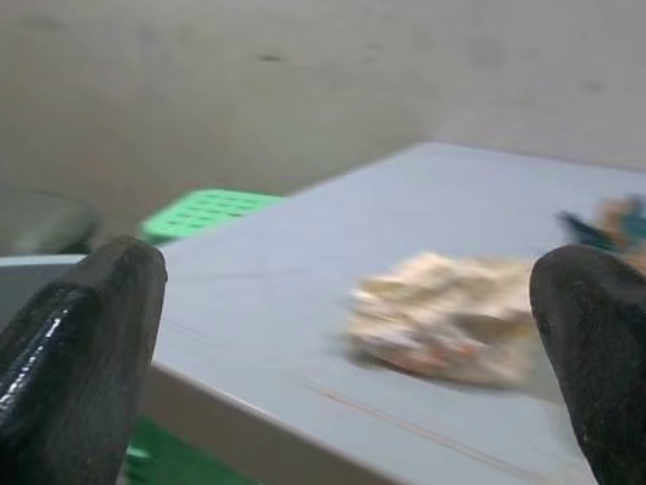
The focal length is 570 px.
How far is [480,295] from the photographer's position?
1.071ft

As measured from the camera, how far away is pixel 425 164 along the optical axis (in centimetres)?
81.8

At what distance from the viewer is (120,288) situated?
0.257 ft

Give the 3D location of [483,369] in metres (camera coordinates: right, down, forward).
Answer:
(0.088, 0.070, 0.318)

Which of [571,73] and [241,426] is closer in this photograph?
[241,426]

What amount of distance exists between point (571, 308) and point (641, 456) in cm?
2.4

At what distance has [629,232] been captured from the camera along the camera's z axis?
43.8 cm

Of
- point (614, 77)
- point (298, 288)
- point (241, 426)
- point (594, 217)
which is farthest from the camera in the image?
point (614, 77)

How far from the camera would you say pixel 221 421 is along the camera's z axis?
29.5 cm

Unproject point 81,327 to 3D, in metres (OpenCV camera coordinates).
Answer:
(-0.029, 0.010, 0.067)

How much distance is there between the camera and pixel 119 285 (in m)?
0.078

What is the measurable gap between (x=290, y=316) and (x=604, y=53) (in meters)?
0.741

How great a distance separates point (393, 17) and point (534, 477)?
0.836m

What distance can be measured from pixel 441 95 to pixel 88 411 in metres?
0.945

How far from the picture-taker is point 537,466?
0.869 ft

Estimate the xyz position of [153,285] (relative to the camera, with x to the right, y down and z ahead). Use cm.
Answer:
(-2.9, 0.7, 9.5)

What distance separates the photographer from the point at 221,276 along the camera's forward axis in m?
0.415

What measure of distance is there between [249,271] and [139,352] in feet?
1.112

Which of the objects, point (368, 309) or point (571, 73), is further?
point (571, 73)

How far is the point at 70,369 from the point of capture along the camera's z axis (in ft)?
0.209

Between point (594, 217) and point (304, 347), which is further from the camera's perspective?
point (594, 217)

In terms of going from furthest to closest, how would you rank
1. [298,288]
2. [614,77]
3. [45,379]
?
[614,77]
[298,288]
[45,379]

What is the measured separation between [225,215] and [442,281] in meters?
0.646
